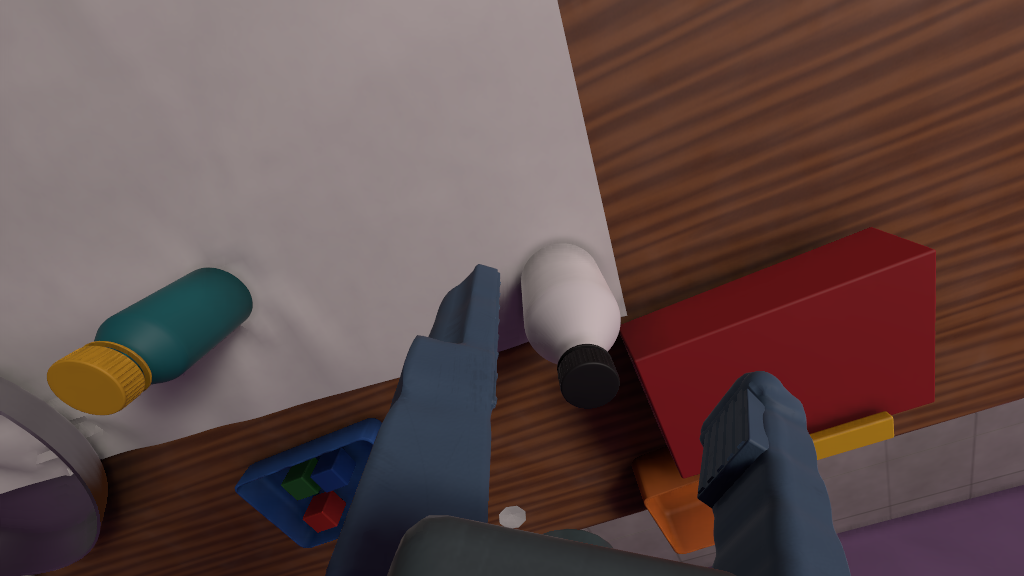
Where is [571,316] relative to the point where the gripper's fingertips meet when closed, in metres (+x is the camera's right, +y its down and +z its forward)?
(0.045, 0.010, 0.086)

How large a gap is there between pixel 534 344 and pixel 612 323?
0.053 metres

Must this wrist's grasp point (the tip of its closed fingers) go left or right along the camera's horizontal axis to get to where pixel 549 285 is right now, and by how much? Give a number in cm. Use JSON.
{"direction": "right", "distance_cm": 3.3}

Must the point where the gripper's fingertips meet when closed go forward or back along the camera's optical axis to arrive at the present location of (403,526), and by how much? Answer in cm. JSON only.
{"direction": "back", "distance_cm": 9.7}

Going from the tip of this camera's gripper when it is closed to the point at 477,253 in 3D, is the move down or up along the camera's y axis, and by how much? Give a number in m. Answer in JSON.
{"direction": "up", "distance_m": 0.036}

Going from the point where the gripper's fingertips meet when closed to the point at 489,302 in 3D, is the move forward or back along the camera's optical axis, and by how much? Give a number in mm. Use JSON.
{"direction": "back", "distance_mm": 31}

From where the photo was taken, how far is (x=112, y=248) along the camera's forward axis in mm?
317

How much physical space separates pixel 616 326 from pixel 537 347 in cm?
5.3

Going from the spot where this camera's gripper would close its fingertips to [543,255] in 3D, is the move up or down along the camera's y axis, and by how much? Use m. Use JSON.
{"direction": "up", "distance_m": 0.032}

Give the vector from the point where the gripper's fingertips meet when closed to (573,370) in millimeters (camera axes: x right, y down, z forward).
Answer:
(41, 36, 53)

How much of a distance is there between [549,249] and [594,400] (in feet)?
0.437

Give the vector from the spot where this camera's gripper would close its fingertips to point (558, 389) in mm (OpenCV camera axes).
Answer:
(55, 94, 237)

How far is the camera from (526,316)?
26.1cm

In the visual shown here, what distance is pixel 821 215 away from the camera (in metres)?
0.312

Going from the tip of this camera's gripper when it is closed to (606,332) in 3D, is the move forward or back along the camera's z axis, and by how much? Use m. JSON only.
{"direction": "forward", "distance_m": 0.089}

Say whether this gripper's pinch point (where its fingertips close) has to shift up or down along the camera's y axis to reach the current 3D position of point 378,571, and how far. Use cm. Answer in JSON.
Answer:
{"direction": "down", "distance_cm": 2.8}

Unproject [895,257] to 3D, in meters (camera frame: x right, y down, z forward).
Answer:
(0.251, -0.020, 0.255)

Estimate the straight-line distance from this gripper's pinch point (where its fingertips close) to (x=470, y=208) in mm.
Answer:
173

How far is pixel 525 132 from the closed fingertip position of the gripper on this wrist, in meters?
0.179

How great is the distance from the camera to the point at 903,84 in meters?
0.271
